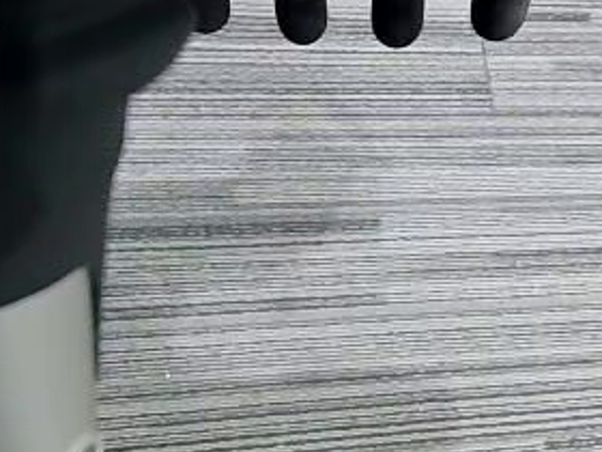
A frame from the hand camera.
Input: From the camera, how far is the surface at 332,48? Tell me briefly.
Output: 26.3 in.
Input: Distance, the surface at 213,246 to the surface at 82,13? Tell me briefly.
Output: Approximately 21.9 in.
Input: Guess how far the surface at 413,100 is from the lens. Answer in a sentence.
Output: The depth is 26.0 in.
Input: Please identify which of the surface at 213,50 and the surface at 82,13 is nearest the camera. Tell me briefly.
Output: Closer: the surface at 82,13
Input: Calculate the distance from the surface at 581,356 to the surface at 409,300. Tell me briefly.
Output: roughly 6.5 in
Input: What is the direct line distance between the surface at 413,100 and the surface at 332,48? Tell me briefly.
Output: Somewhere around 3.8 in.
